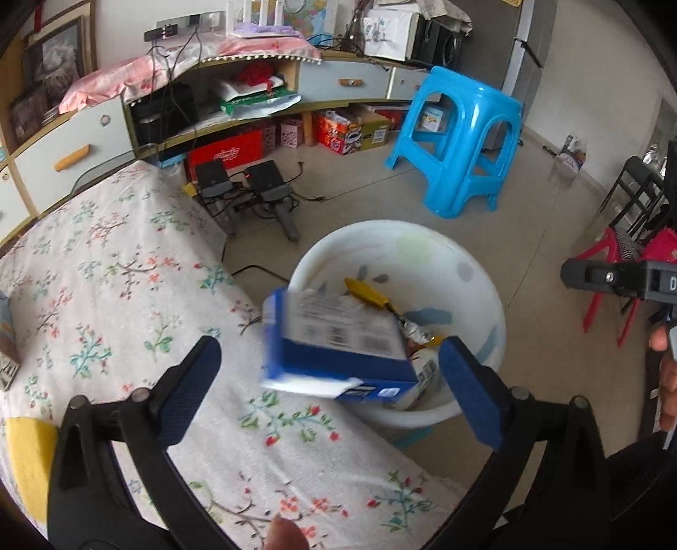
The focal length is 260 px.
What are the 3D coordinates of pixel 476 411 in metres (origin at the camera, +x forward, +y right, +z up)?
(0.067, 0.049, -0.049)

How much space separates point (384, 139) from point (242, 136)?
0.629 meters

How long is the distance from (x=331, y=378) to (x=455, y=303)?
193mm

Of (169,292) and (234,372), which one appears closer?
(234,372)

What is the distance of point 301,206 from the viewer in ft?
2.436

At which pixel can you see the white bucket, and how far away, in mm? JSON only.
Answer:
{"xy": [487, 296], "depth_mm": 207}

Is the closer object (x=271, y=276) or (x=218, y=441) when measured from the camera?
(x=218, y=441)

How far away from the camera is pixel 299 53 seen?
61.9 cm

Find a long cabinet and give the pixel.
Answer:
(106, 140)

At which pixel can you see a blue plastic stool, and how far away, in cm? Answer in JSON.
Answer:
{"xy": [461, 140], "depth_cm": 63.8}

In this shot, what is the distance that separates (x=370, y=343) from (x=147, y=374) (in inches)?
5.67

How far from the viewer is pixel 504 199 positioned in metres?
0.964

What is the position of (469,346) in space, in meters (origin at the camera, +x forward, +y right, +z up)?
(0.219, 0.137, -0.078)

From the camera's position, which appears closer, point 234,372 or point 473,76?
point 234,372

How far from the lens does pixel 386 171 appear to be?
0.934m

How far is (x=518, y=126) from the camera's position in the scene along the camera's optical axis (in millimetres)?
626

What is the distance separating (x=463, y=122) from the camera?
23.92 inches

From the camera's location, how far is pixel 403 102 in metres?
1.115

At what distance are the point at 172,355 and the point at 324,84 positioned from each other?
955 millimetres

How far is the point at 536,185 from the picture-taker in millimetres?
1183

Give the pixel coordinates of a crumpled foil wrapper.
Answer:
(417, 332)
